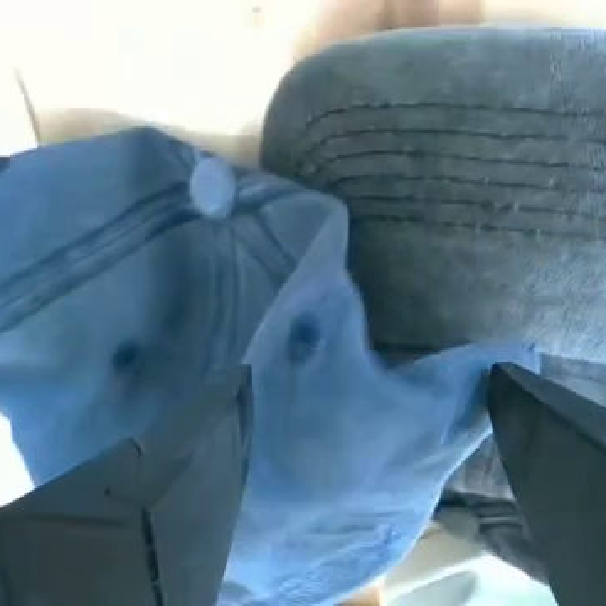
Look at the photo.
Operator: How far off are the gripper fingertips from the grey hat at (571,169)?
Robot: 0.079 meters
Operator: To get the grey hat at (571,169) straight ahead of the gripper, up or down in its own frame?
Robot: up
